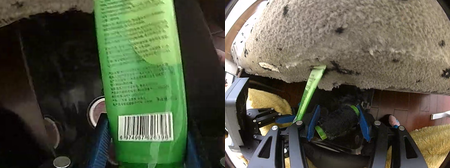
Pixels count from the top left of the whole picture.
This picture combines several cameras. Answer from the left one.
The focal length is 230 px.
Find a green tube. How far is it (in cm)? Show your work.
Pixel: (136, 60)
Edge pixels: (101, 76), (182, 66)
Size in pixels = sqrt((182 - 101)^2 + (76 - 66)^2) = 82 px
Actual size ≈ 4.0 cm
Depth = focal length * actual size / size in pixels = 230 * 4.0 / 82 = 11.2 cm
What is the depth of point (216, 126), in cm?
23.5
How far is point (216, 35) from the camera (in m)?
0.57
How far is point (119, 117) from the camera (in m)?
0.11
